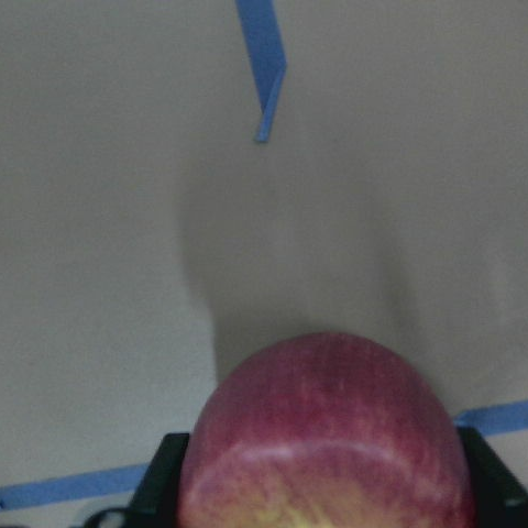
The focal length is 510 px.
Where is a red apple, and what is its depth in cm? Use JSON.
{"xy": [325, 433], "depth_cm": 11.7}
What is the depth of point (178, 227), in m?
0.157
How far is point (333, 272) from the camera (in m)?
0.154
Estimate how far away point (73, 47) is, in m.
0.149
